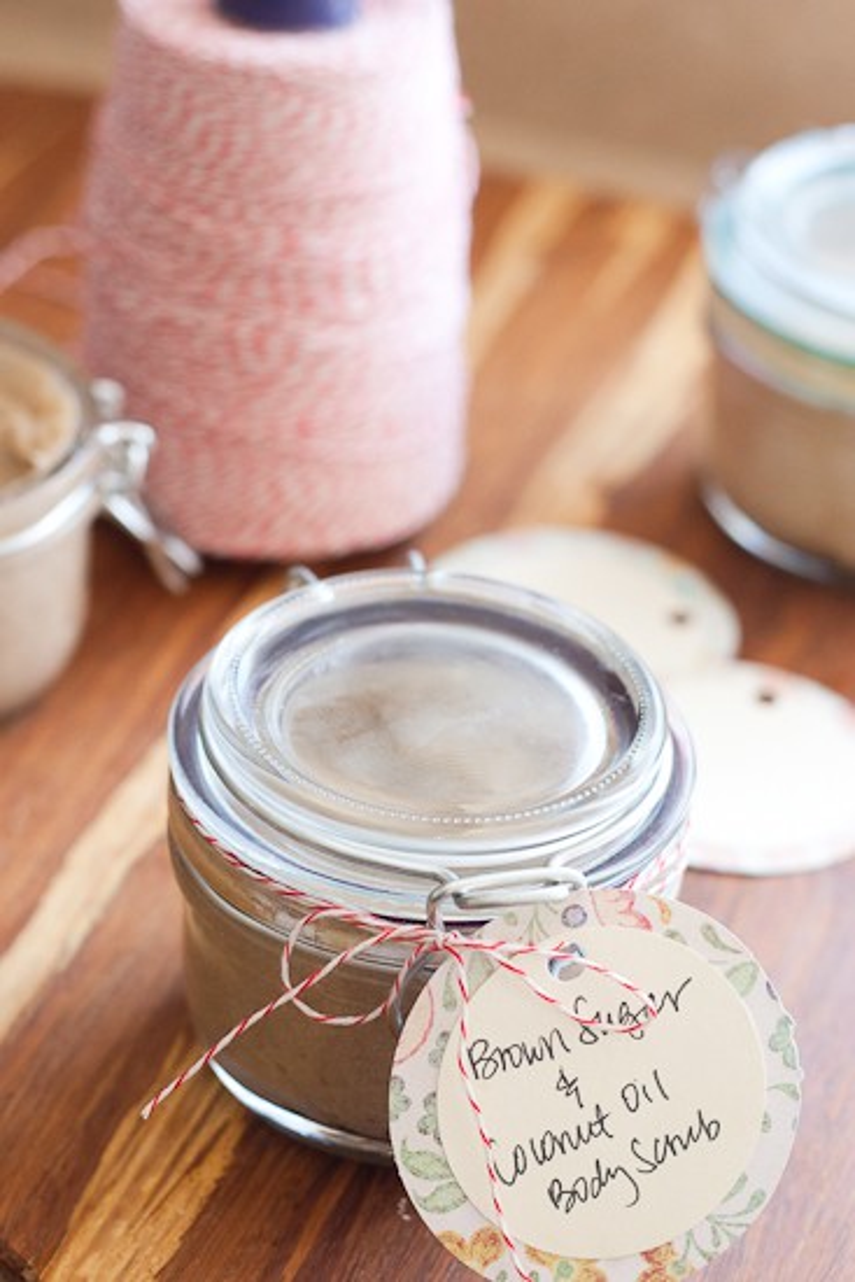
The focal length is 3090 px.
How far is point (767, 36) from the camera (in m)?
0.85
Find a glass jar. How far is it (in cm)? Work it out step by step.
Location: (399, 805)
Opposite edges: (194, 1024), (581, 618)
Size in pixels = sqrt((581 - 194)^2 + (1024 - 618)^2) = 561 px
Physical size: about 9.9 cm
Depth = focal length * physical size / size in pixels = 3090 * 9.9 / 561 = 54.5 cm
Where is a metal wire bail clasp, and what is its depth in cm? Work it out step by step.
Location: (131, 504)
Opposite edges: (106, 423), (180, 590)
Size in pixels = sqrt((180 - 106)^2 + (590 - 423)^2) = 183 px
Physical size: about 4.0 cm
Depth = focal length * physical size / size in pixels = 3090 * 4.0 / 183 = 67.5 cm
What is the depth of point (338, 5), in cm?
65.5
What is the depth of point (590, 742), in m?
0.55
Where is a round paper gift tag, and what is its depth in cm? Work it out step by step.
Location: (613, 590)
Opposite edges: (462, 544), (739, 637)
Size in pixels = sqrt((739 - 462)^2 + (637 - 544)^2) = 292 px
Physical size: about 6.6 cm
Depth = focal length * physical size / size in pixels = 3090 * 6.6 / 292 = 69.8 cm
